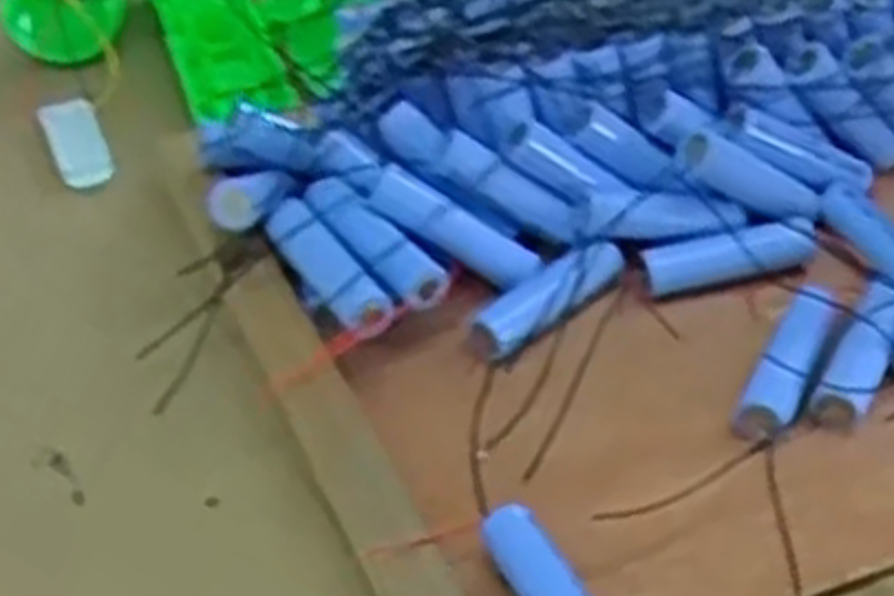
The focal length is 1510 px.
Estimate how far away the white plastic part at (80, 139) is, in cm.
63.5
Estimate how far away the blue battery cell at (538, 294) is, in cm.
55.1
